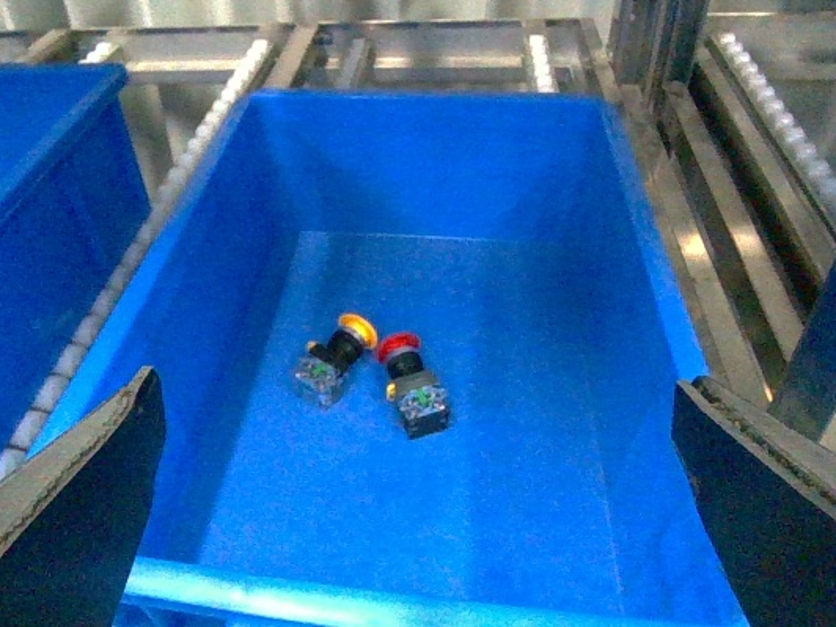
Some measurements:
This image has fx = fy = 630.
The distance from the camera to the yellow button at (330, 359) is 52cm.
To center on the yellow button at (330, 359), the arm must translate left.
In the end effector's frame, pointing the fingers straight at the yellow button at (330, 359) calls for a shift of 4cm left and 26cm down.
